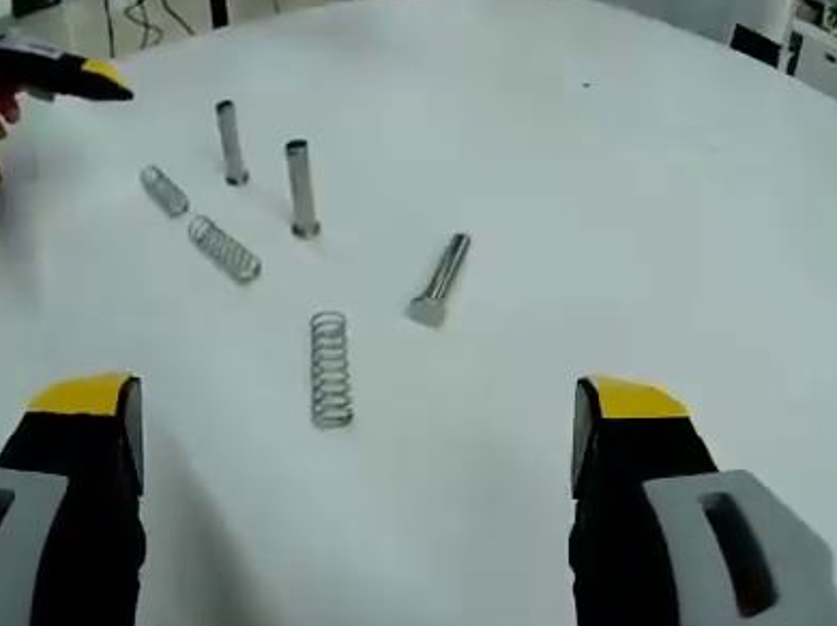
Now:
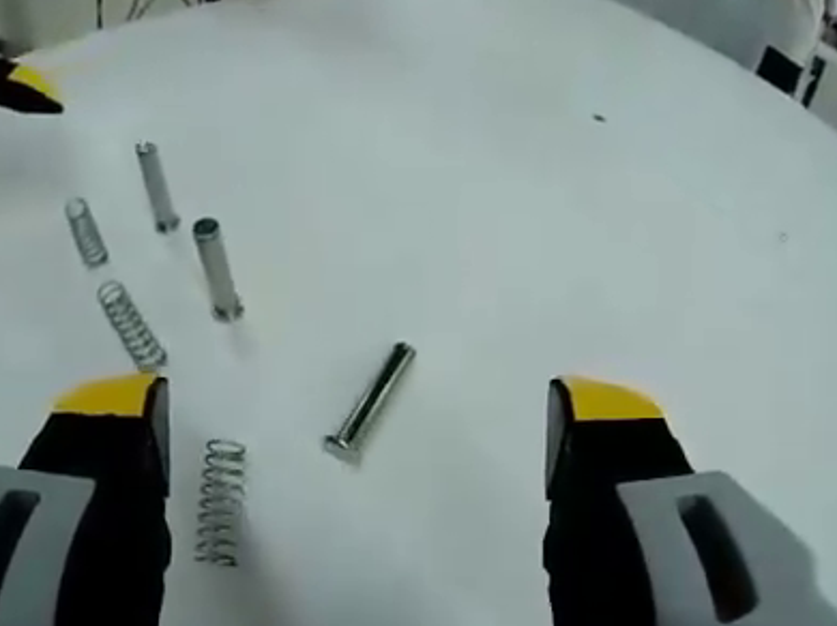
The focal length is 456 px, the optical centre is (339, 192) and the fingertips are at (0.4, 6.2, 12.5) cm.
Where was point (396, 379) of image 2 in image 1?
[460, 257]
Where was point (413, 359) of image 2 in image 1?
[468, 245]
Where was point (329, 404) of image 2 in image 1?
[408, 282]
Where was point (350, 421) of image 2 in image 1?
[433, 285]
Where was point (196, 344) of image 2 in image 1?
[283, 254]
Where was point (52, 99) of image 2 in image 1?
[124, 87]
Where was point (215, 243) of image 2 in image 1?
[304, 160]
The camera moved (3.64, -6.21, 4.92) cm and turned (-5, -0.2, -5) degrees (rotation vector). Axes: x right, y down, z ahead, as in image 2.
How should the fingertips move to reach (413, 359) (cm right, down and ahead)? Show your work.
Same point in image 1: (468, 245)
Lens distortion: small
With the camera's turn undone = (468, 245) rotated by (5, 0.2, 5) degrees = (465, 216)
Disparity in y = 216 − 359 = -143 px
Pixels from centre = 216 − 192 = 24 px
Depth = (focal length × move down − pixels from centre × move ahead) / disparity = (456 × (-6.21) − 24 × 4.92) / (-143) = (-2831.76 − 118.08) / (-143) = -2949.84 / (-143) = 20.6 cm
Right of the camera ≈ 3.5 cm
Down from the camera ≈ 8.0 cm
Offset = (right, down, depth) − fingertips = (3.5, 8.0, 20.6) − (0.4, 6.2, 12.5) = (3.1, 1.8, 8.1) cm
Is that point where the fingertips would close? no
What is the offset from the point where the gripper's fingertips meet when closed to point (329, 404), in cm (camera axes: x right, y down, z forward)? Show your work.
Same point in image 1: (408, 282)
Lens distortion: too large to triangulate
Estimated depth ≈ 18.1 cm
Right of the camera ≈ -0.4 cm
Down from the camera ≈ 9.1 cm
Offset = (right, down, depth) − fingertips = (-0.4, 9.1, 18.1) − (0.4, 6.2, 12.5) = (-0.8, 2.9, 5.6) cm
Is that point where the fingertips would close? no
